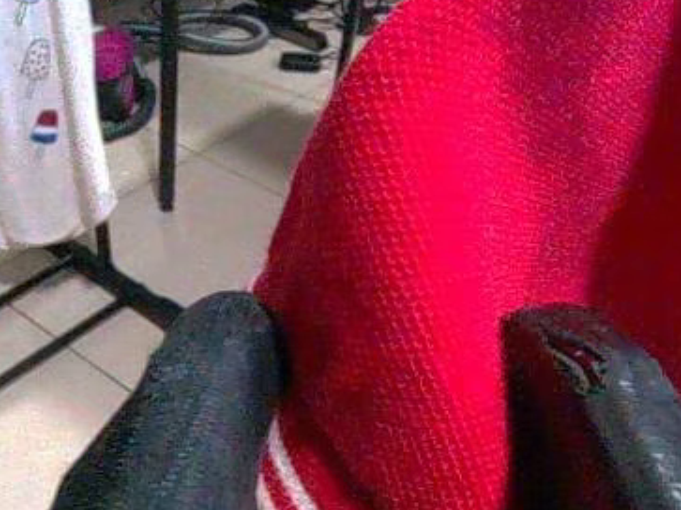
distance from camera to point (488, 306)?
Somewhere near 8.5 cm.
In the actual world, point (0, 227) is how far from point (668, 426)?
Just about 99.3 cm.
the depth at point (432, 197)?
8.0 cm.
